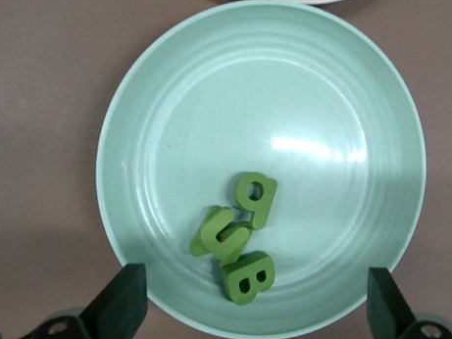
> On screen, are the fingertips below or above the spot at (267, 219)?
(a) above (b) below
b
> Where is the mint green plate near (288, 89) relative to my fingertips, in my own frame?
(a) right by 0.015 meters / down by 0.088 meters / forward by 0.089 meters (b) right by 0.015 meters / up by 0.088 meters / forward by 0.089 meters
b
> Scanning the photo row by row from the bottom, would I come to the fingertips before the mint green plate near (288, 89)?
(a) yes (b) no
a
